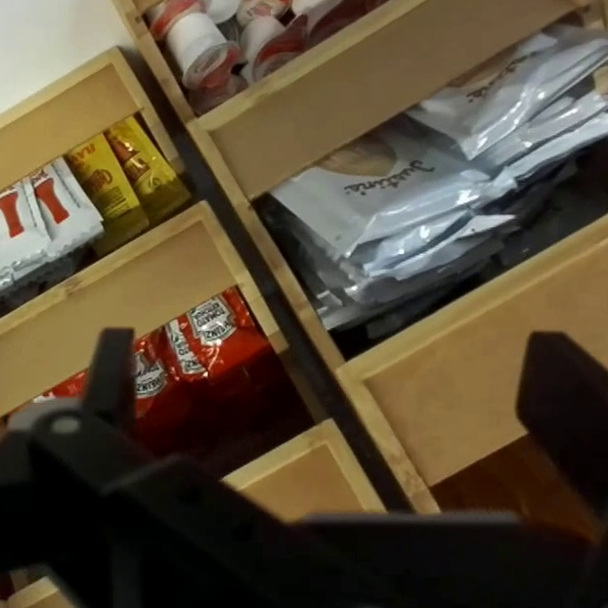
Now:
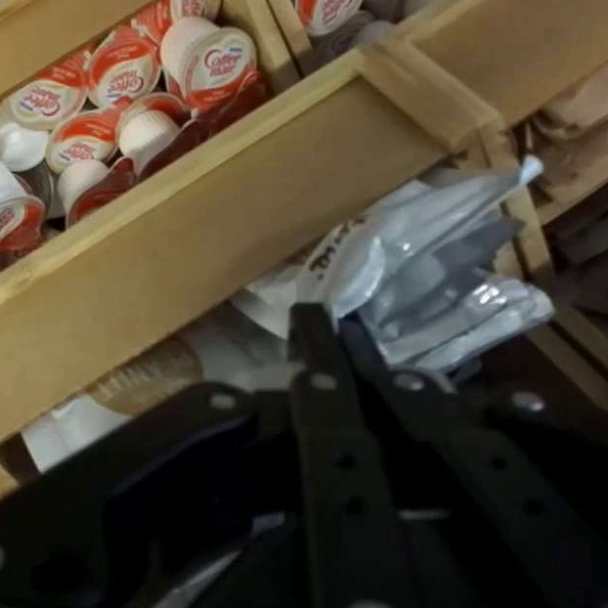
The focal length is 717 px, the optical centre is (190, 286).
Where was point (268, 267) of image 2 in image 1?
[437, 87]
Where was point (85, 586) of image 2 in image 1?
on the gripper
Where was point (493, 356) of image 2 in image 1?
[586, 163]
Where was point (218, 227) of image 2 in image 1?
[404, 58]
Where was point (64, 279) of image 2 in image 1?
[290, 94]
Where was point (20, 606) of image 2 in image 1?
on the gripper
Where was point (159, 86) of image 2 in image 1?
out of view
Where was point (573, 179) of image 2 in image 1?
out of view
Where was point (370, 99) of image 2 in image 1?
out of view
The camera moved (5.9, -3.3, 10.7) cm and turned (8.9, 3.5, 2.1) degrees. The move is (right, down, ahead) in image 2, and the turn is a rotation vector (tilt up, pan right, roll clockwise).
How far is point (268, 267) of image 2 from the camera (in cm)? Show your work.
Same point in image 1: (437, 87)
Lens distortion: small
With the camera's turn undone = (437, 87) rotated by (-8.9, -3.5, -2.1) degrees = (377, 198)
Shift in x = 377 - 268 = 109 px
Pixels from centre = 377 - 190 = 187 px
Depth = (focal length × move right - pixels from centre × move ahead) / shift = (717 × 5.9 - 187 × 10.7) / 109 = (4230.3 - 2000.9) / 109 = 2229.4 / 109 = 20.5 cm
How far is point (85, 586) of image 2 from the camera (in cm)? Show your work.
Same point in image 1: it moves with the camera, so can't triangulate
Depth ≈ 8.6 cm
